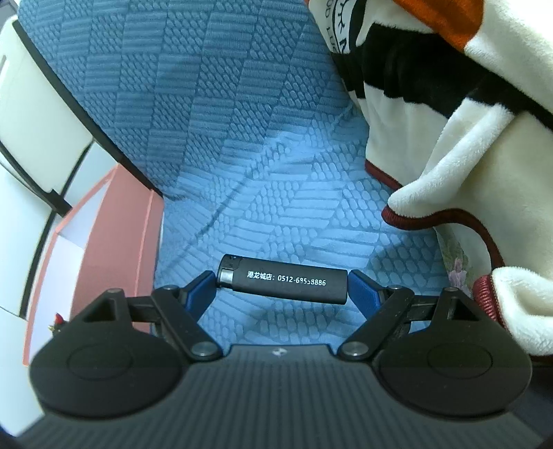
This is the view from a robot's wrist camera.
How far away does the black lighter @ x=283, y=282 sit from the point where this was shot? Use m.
About 0.131 meters.

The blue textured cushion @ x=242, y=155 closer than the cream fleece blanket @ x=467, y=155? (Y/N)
N.

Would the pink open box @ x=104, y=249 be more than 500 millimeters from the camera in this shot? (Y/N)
N.

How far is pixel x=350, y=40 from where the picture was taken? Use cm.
About 22.0 centimeters.

